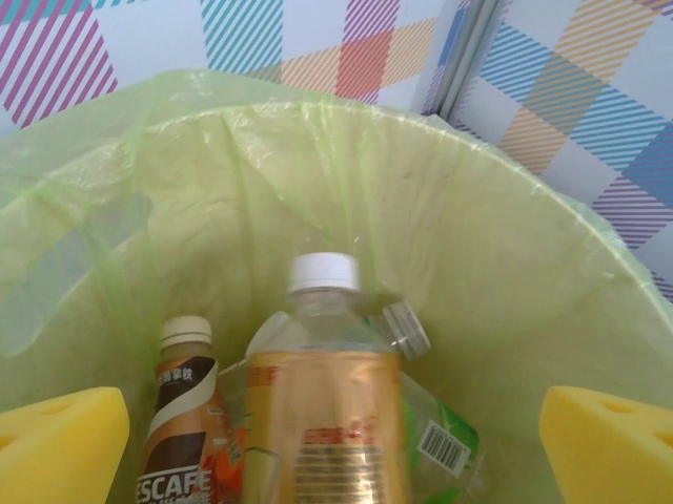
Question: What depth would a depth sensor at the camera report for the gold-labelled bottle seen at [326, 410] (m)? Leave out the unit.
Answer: 0.150

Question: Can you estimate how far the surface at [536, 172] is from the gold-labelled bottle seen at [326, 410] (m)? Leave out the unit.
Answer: 0.644

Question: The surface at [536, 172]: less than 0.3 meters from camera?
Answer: no

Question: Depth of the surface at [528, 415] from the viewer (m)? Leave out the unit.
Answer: 0.221

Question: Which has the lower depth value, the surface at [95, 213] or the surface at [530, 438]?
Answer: surface at [95, 213]

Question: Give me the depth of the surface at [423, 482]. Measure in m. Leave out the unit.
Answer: 0.220

